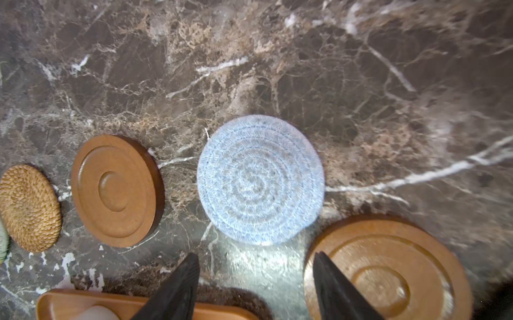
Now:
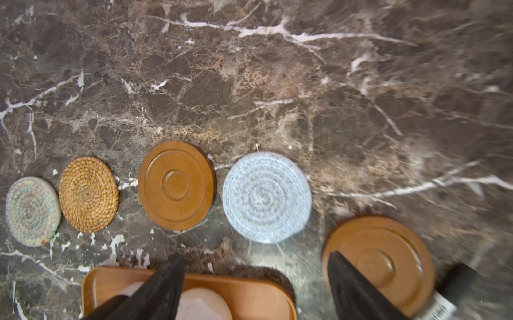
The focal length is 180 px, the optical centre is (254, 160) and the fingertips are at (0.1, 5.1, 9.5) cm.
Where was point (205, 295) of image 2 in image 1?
out of view
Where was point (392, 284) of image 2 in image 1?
[404, 313]
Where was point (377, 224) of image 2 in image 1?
[379, 230]
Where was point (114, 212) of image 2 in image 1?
[57, 228]
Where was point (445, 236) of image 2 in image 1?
[489, 242]
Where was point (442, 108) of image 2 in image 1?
[484, 36]
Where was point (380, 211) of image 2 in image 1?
[383, 209]
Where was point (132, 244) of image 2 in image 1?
[84, 263]
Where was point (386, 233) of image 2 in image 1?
[394, 243]
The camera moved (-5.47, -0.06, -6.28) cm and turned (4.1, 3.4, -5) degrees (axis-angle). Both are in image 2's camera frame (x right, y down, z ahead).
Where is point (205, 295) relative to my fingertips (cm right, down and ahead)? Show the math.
In image 1: out of view, so can't triangulate
Estimated depth ≈ 21.6 cm
Right of the camera ≈ -5.9 cm
Down from the camera ≈ 15.2 cm
Offset = (right, down, depth) − fingertips = (-5.9, 15.2, 21.6) − (0.1, 5.1, 9.5) = (-6.0, 10.1, 12.1) cm
Between the fingers? no
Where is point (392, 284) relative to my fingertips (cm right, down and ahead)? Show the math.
In image 1: (404, 313)
Lens distortion: small
With the camera's turn undone = (404, 313) rotated by (-4.1, -3.4, 5) degrees = (382, 341)
Shift in y = 341 − 284 = 57 px
Pixels from centre = 341 − 160 = 181 px
Depth = (focal length × move down − pixels from centre × move ahead) / shift = (180 × (-0.06) − 181 × (-6.28)) / 57 = (-10.8 − (-1136.68)) / 57 = 1125.88 / 57 = 19.8 cm
Right of the camera ≈ 15.3 cm
Down from the camera ≈ 12.8 cm
Offset = (right, down, depth) − fingertips = (15.3, 12.8, 19.8) − (0.1, 5.1, 9.5) = (15.2, 7.7, 10.3) cm
Between the fingers? no
